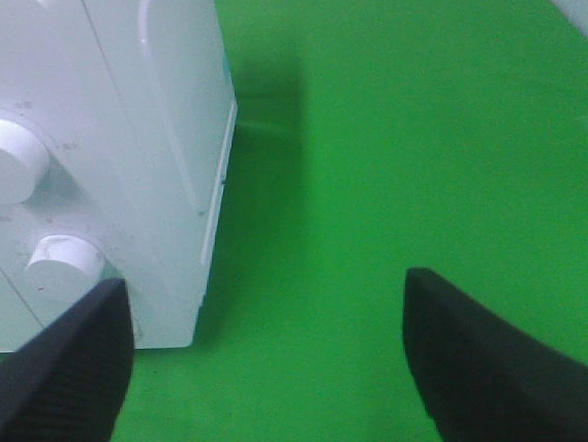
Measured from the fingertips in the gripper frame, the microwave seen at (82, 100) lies 70 millimetres left, 24 millimetres up and 110 millimetres forward.
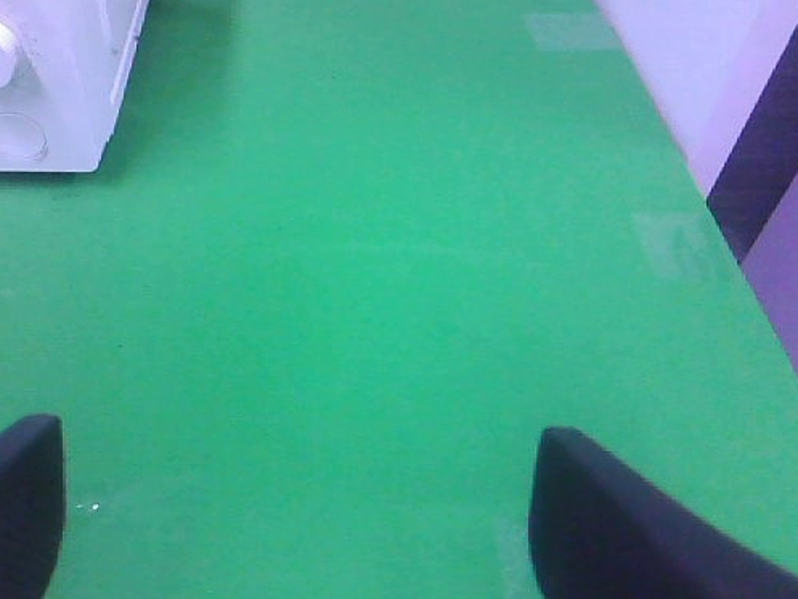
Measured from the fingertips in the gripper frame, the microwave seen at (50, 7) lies 130 millimetres left, 48 millimetres up and 352 millimetres forward.
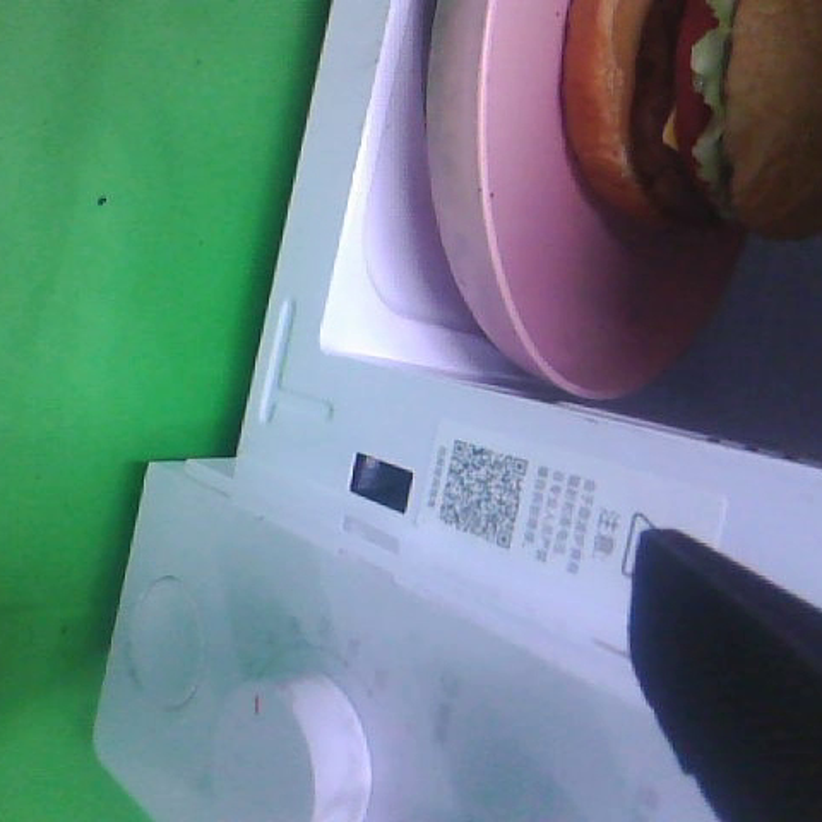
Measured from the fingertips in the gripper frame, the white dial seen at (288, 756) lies 0 millimetres left, 66 millimetres down and 40 millimetres forward.
